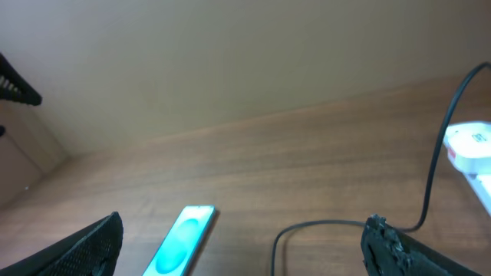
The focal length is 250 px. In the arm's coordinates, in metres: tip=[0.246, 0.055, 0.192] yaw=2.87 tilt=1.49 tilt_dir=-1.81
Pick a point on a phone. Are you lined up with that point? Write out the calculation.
Phone: pixel (171, 263)
Spot straight below the gripper: below the picture
Offset right in the picture ≈ -0.179 m
Offset up in the picture ≈ 0.150 m
Picture right, in the arm's axes = (cos(yaw), sin(yaw)) = (cos(2.87), sin(2.87)) = (-0.963, 0.268)
Picture up, in the arm's axes = (-sin(yaw), cos(yaw)) = (-0.268, -0.963)
Move = offset right · picture right + offset up · picture up = -0.179 · (-0.963, 0.268) + 0.150 · (-0.268, -0.963) = (0.132, -0.192) m
Goal = tip + move = (0.246, 0.055) + (0.132, -0.192) = (0.378, -0.137) m
Distance to move = √(0.132² + (-0.192)²) = 0.233 m
Lined up (within 0.02 m)? 0.233 ≥ 0.02, so no
